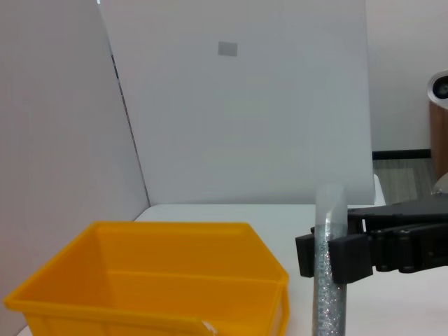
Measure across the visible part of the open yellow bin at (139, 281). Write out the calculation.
Actual size ≈ 24.4 cm
Edge pixels: (28, 278), (288, 278)
Size in the image = 288 - 28 = 260 px
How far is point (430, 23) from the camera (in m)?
2.29
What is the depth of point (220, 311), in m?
0.45
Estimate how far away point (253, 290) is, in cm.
43.1
